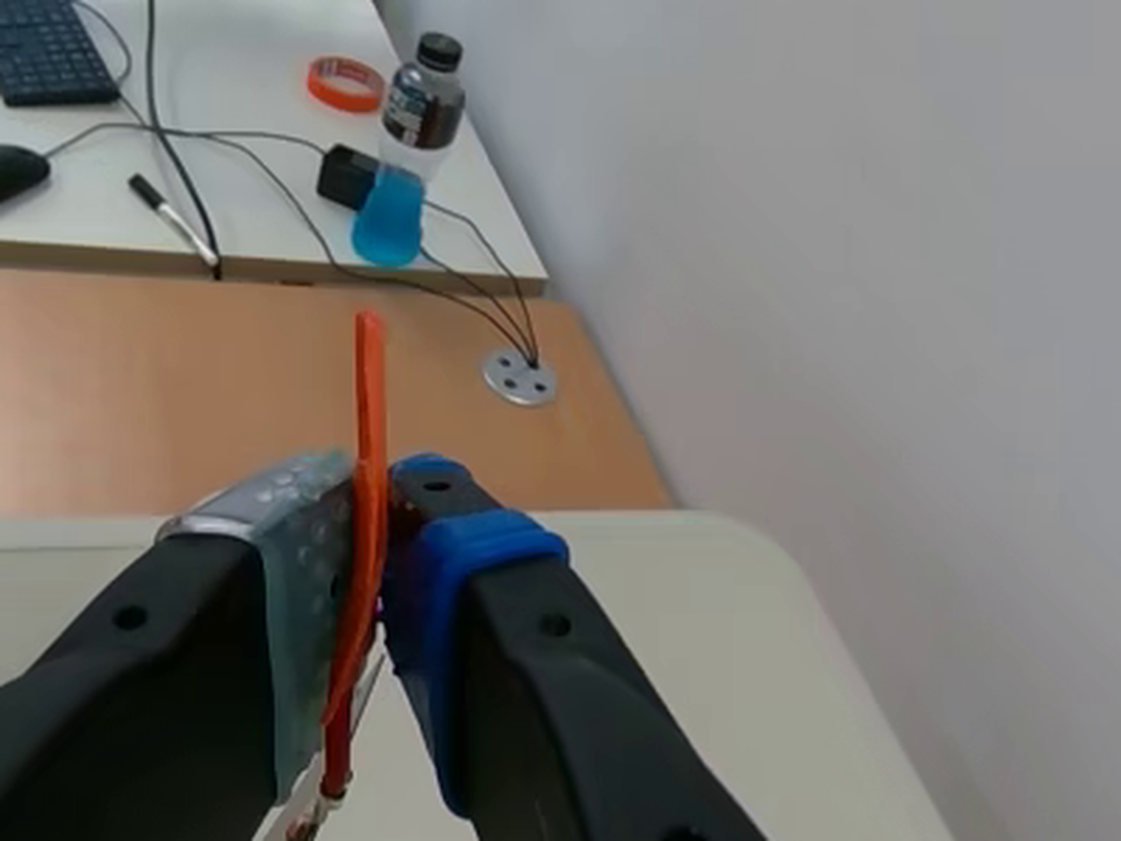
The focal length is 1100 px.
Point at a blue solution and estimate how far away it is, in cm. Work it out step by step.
Pixel: (388, 228)
Edge pixels: (381, 265), (400, 169)
Size in pixels = sqrt((400 - 381)**2 + (265 - 169)**2) = 98 px
True size ~ 9.2 cm
Distance from the camera = focal length * true size / size in pixels = 1100 * 9.2 / 98 = 103.3 cm
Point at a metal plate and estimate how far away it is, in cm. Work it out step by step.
Pixel: (525, 382)
Edge pixels: (486, 365), (556, 394)
Size in pixels = sqrt((556 - 486)**2 + (394 - 365)**2) = 76 px
True size ~ 7.0 cm
Distance from the camera = focal length * true size / size in pixels = 1100 * 7.0 / 76 = 101.3 cm
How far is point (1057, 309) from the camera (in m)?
0.634
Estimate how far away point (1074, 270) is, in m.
0.624
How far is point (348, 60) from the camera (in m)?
1.289
